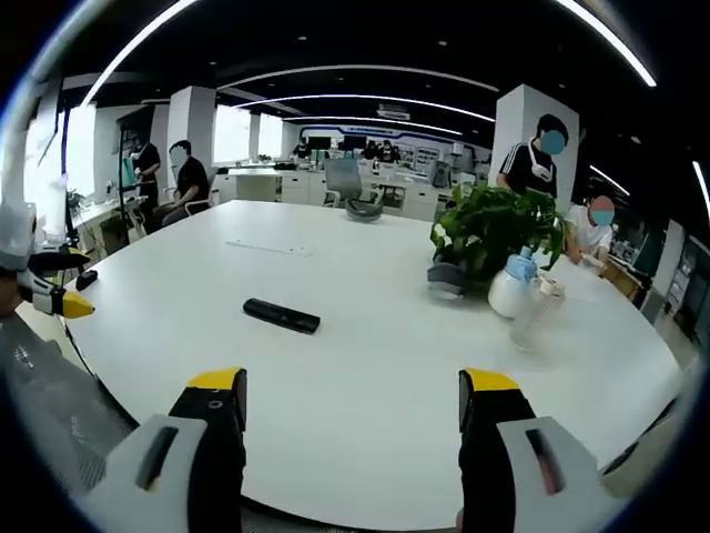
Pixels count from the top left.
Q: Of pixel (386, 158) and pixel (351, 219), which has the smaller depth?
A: pixel (351, 219)
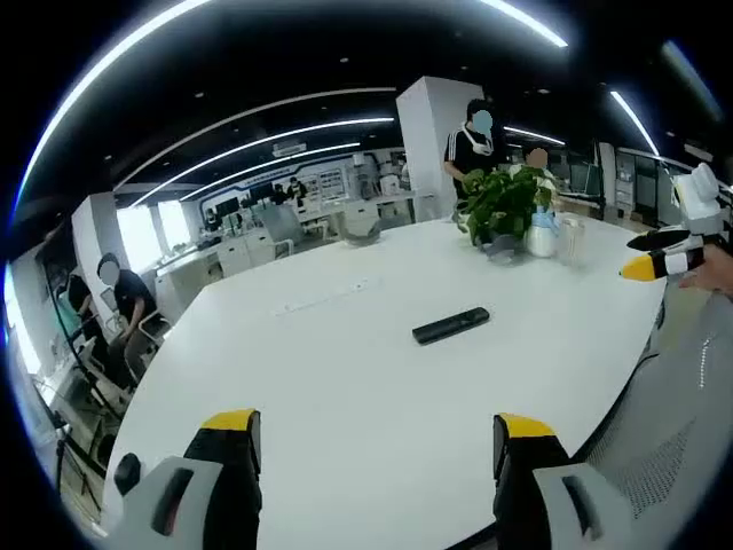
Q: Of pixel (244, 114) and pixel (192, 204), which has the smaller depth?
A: pixel (244, 114)
